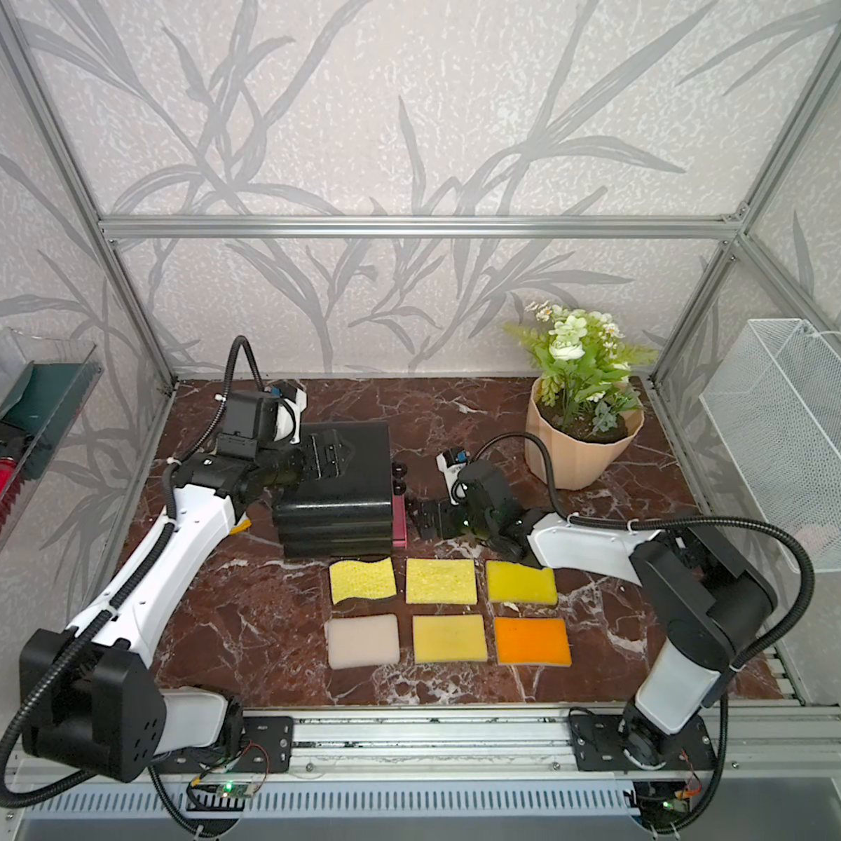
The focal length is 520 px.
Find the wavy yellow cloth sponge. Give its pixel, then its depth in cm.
(349, 579), 89.4 cm
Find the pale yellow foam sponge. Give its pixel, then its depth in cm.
(437, 638), 83.3 cm
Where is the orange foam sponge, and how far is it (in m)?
(521, 640), 0.842 m
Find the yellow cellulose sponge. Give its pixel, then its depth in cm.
(427, 581), 90.1 cm
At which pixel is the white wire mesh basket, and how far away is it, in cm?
(837, 474), 63.7 cm
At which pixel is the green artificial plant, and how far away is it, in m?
(573, 352), 0.852 m
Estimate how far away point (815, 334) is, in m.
0.776
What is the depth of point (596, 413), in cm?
95.5
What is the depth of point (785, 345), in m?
0.837
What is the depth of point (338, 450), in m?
0.729
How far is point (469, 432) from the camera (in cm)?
113.3
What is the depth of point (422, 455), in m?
1.089
